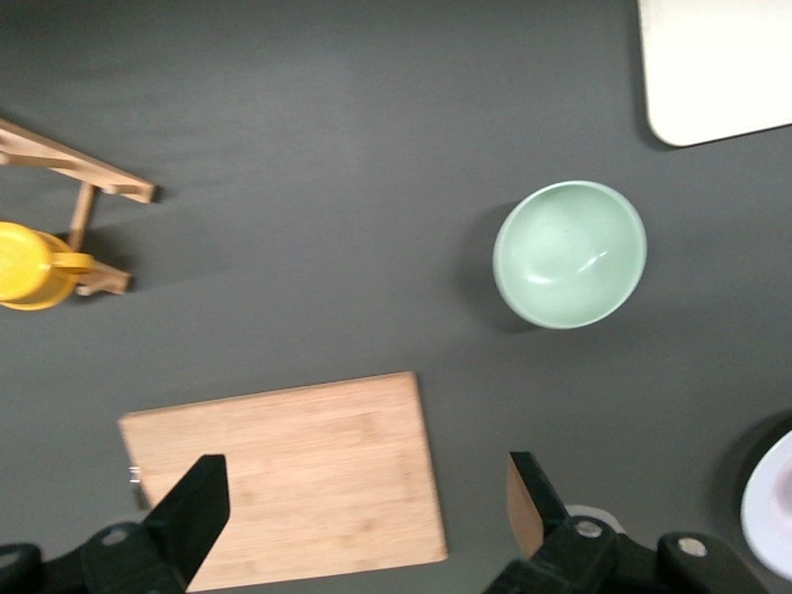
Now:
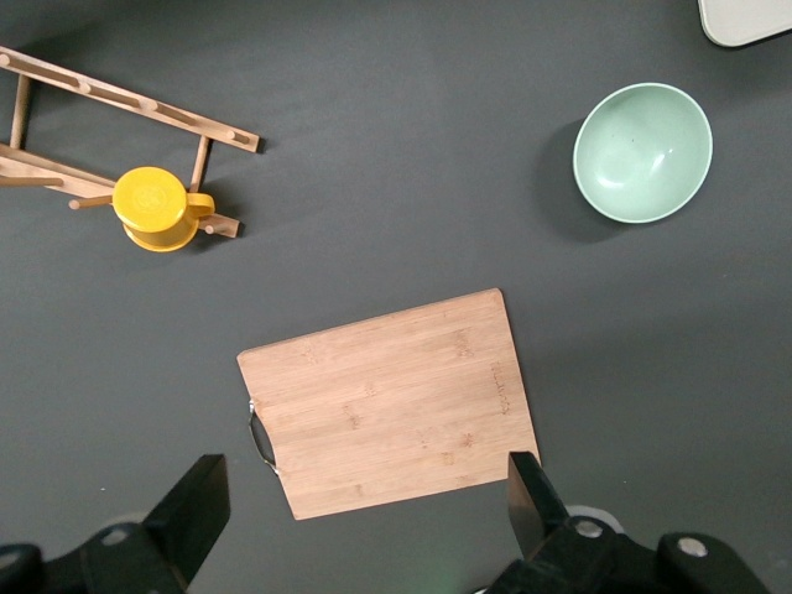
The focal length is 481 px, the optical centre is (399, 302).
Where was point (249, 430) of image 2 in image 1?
[132, 497]
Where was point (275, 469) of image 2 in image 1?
hidden
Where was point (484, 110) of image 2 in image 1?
[409, 182]
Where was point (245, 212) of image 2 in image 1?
[136, 264]
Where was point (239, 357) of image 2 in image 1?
[122, 421]
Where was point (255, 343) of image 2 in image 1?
[140, 407]
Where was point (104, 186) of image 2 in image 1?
out of view
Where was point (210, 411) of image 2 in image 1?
[90, 474]
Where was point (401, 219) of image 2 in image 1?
[311, 290]
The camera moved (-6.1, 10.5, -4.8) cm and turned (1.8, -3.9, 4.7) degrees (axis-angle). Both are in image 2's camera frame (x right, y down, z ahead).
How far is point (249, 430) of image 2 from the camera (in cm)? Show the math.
Same point in image 1: (132, 497)
Lens distortion: small
With the camera's turn undone = (132, 497) rotated by (-1.8, 3.9, -4.7) degrees = (187, 528)
Disparity in y = 528 − 430 = 98 px
Pixels from centre = 528 − 302 = 226 px
Depth = (focal length × move down − pixels from centre × move ahead) ÷ disparity = (481 × 10.5 − 226 × (-4.8)) ÷ 98 = (5050.5 − (-1084.8)) ÷ 98 = 6135.3 ÷ 98 = 62.6 cm
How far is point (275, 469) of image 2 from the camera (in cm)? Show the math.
Same point in image 1: hidden, so can't triangulate
Depth by eye ≈ 62.6 cm
